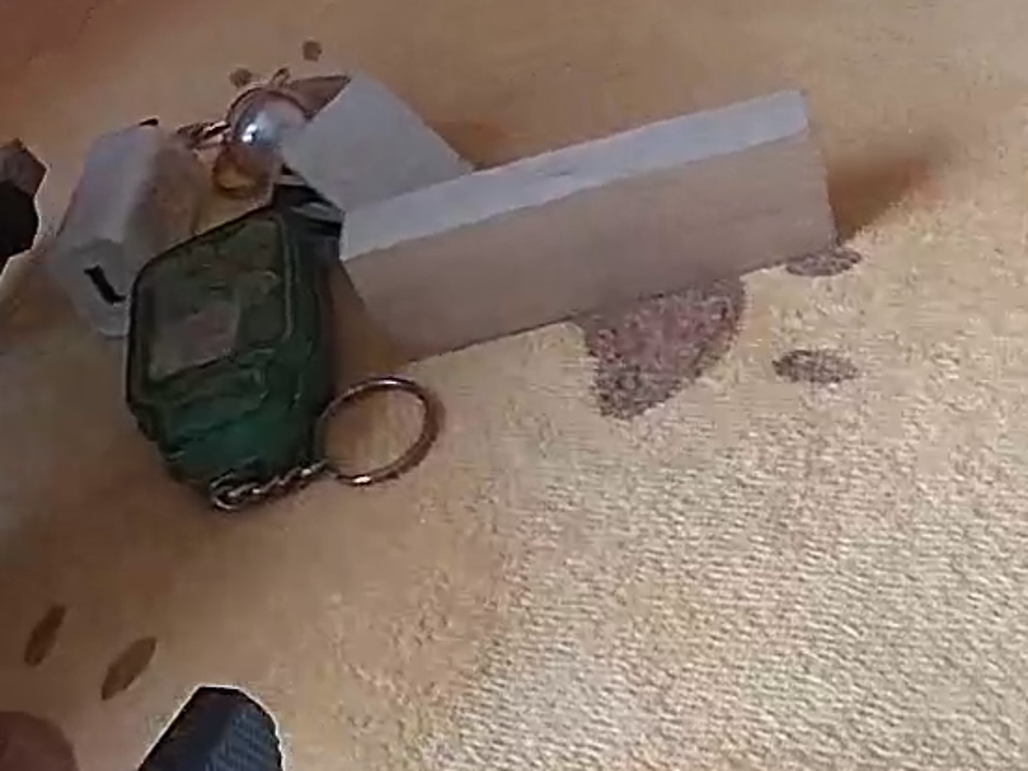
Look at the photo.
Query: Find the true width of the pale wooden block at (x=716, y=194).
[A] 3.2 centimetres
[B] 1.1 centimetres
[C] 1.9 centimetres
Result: A
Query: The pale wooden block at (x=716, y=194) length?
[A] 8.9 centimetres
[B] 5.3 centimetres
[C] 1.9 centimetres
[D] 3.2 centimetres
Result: A
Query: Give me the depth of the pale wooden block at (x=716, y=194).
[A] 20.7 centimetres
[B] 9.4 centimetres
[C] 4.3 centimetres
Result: A
